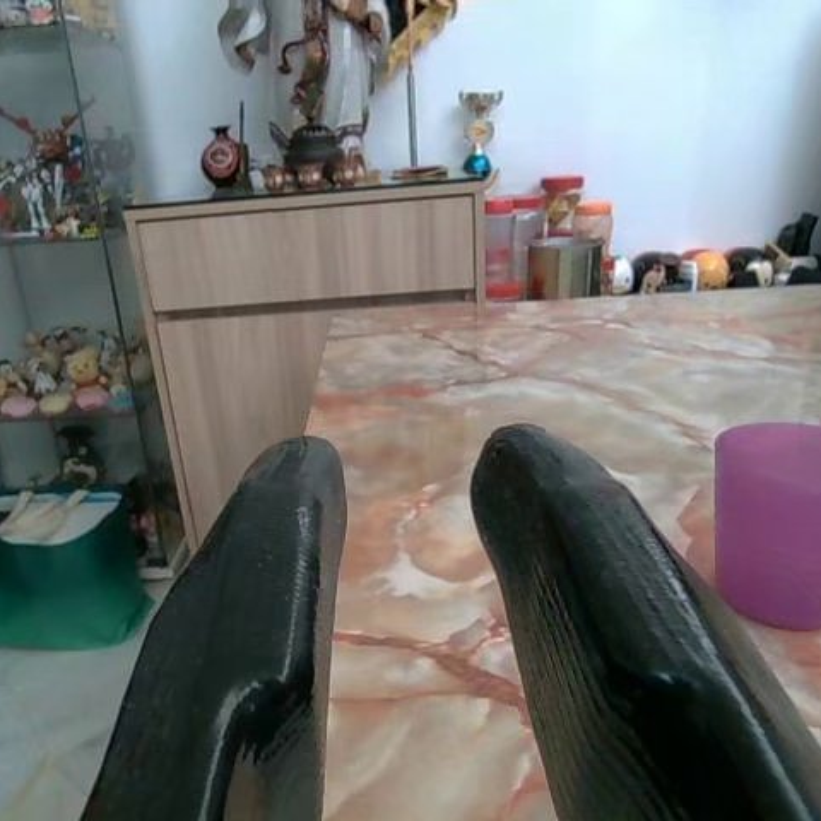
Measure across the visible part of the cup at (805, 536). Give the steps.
Physical span ≈ 9.7 cm
Edge pixels: (804, 630), (808, 425)
Span in pixels = √((808 − 804)² + (630 − 425)²) = 205 px
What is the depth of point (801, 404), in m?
0.581
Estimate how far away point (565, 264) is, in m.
1.368
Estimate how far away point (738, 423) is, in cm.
55.4
